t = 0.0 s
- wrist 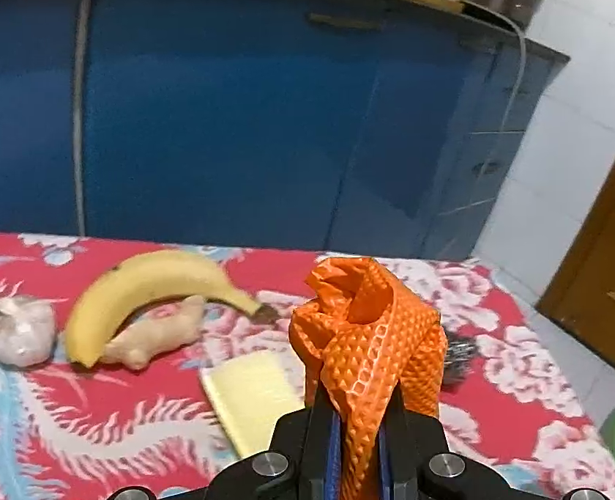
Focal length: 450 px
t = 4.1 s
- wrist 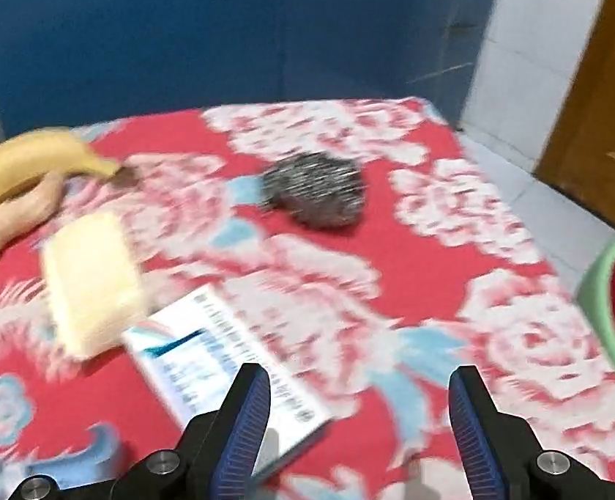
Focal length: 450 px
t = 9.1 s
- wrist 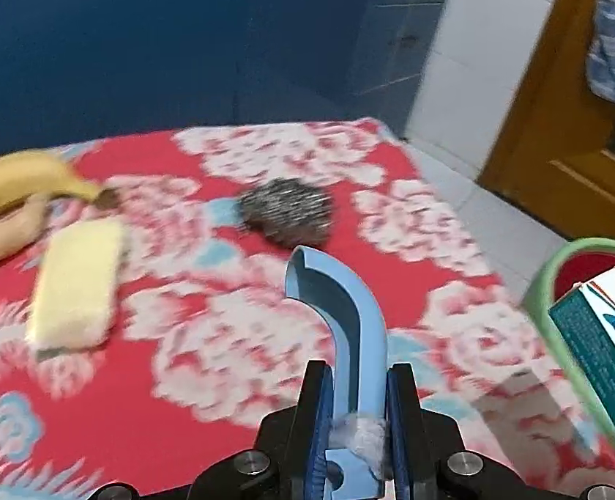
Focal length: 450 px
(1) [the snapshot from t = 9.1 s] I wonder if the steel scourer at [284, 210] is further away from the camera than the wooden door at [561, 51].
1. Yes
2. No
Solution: 2
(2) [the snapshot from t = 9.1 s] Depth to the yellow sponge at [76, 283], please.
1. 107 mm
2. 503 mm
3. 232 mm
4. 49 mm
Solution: 3
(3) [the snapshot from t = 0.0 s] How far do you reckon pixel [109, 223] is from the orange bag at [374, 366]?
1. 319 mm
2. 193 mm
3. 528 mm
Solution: 3
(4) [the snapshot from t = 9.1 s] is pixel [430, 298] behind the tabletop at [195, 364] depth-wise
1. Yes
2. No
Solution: 1
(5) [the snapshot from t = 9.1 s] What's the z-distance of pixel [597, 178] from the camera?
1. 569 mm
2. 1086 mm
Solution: 2
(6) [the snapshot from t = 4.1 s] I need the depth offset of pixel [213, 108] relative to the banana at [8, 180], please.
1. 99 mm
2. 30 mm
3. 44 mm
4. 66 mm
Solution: 1
